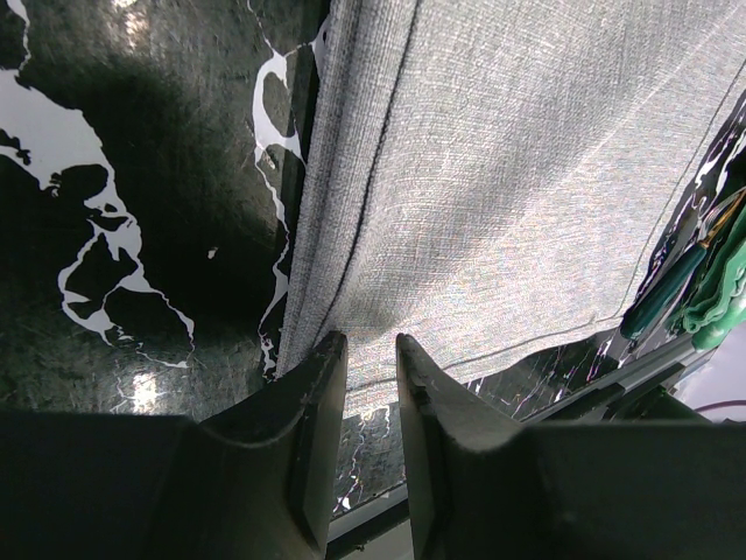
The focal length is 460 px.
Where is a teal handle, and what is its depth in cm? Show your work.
Pixel: (646, 309)
Endpoints: (622, 335), (705, 249)
Span in pixels = sqrt((705 - 622)**2 + (335 - 249)**2) = 120 px
Real span ~ 8.6 cm
Depth = focal length * real span / span in pixels = 460 * 8.6 / 120 = 33.0 cm
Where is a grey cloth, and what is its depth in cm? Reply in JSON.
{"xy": [506, 148], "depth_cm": 15.0}
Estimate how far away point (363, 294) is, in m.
0.144
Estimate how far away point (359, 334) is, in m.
0.154
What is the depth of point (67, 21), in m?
0.074
